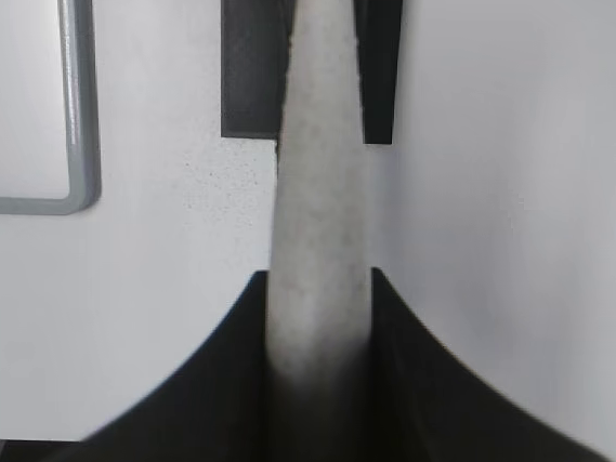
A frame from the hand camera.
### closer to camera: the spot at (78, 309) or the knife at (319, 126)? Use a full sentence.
Of the spot at (78, 309) and the knife at (319, 126), the shallower in depth is the knife at (319, 126).

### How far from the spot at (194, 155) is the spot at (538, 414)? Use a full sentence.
A straight line from the spot at (538, 414) to the spot at (194, 155) would be 8.7 inches long.

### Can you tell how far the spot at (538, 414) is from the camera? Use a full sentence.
In camera coordinates, the spot at (538, 414) has a depth of 11.1 inches.

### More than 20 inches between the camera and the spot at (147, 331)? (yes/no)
No.

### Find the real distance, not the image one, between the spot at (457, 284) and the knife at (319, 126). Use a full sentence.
The straight-line distance between the spot at (457, 284) and the knife at (319, 126) is 7.4 inches.

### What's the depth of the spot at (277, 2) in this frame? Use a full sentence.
In this image, the depth of the spot at (277, 2) is roughly 8.6 inches.

